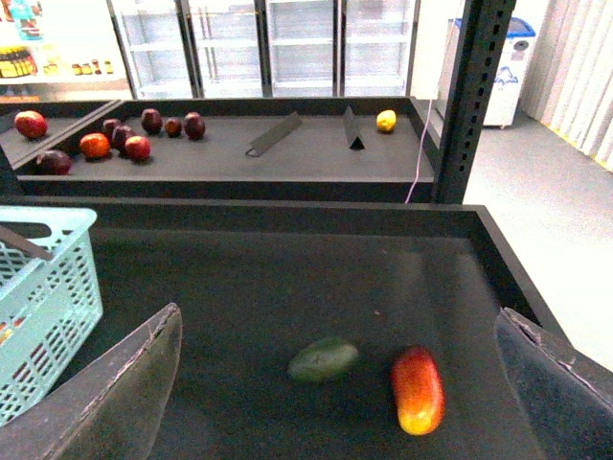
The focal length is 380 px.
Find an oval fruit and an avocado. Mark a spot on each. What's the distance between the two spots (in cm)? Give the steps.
Oval fruit: at (419, 389), depth ≈ 45.8 cm
Avocado: at (325, 359), depth ≈ 50.8 cm
Difference in the image plane ≈ 11.3 cm
Depth difference = 50.8 − 45.8 = 5.0 cm
Straight-line distance = √(difference in the image plane² + depth difference²) = √(11.3² + 5.0²) = 12.4 cm
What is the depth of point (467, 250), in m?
0.777
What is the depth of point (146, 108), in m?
1.536
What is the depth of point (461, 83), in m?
0.693
